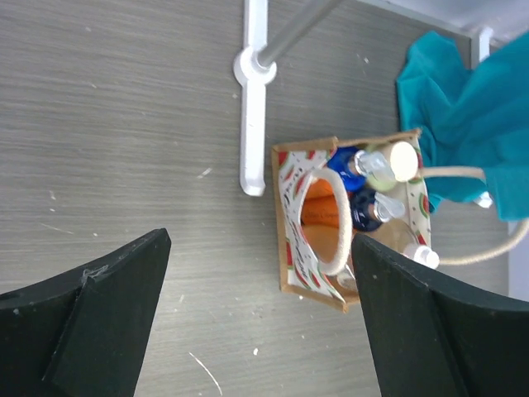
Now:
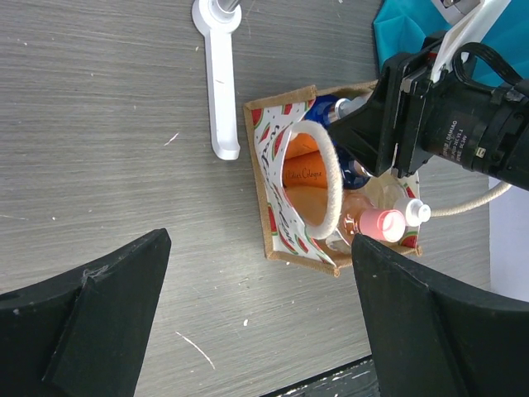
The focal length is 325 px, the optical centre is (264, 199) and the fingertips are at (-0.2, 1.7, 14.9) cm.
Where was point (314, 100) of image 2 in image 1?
[335, 150]
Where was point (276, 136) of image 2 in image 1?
[298, 178]
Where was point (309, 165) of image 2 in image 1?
[327, 206]
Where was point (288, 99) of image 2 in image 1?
[312, 146]
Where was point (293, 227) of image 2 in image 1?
[308, 263]
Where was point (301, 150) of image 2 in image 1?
[321, 193]
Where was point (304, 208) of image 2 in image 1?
[318, 246]
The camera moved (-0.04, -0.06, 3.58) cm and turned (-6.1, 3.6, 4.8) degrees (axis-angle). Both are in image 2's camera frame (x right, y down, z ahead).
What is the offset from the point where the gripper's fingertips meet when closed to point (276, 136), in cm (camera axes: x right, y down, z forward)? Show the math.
In image 1: (298, 178)
Lens distortion: small
Corrected for the turn = (298, 178) rotated by (6.1, -3.6, -4.8) degrees = (274, 141)
Parallax in y = 141 - 136 = 5 px, too small to triangulate
Depth ≈ 35.8 cm
Right of the camera = (x - centre x) * depth / focal length = (276 - 264) * 35.8 / 325 = 1.3 cm
Down from the camera = (y - centre y) * depth / focal length = (136 - 199) * 35.8 / 325 = -6.9 cm
Offset = (right, down, depth) - fingertips = (1.3, -6.9, 35.8) - (-0.2, 1.7, 14.9) = (1.5, -8.6, 20.9) cm
Between the fingers? no
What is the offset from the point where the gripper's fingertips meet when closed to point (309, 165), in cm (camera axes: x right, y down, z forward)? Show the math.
In image 1: (327, 206)
Lens distortion: small
Corrected for the turn = (327, 206) rotated by (6.1, -3.6, -4.8) degrees = (305, 167)
Parallax in x = 305 - 309 = -4 px, too small to triangulate
Depth ≈ 39.6 cm
Right of the camera = (x - centre x) * depth / focal length = (309 - 264) * 39.6 / 325 = 5.5 cm
Down from the camera = (y - centre y) * depth / focal length = (165 - 199) * 39.6 / 325 = -4.1 cm
Offset = (right, down, depth) - fingertips = (5.5, -4.1, 39.6) - (-0.2, 1.7, 14.9) = (5.7, -5.8, 24.7) cm
Between the fingers? no
